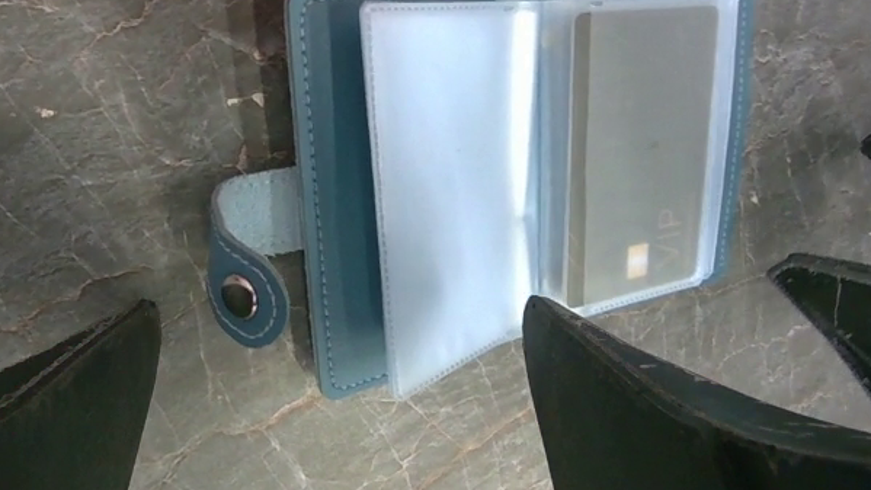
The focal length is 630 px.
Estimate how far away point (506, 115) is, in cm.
16.6
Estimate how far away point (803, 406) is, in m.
0.270
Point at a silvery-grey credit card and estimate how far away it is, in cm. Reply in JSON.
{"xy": [643, 48], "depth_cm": 17.7}
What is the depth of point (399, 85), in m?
0.141
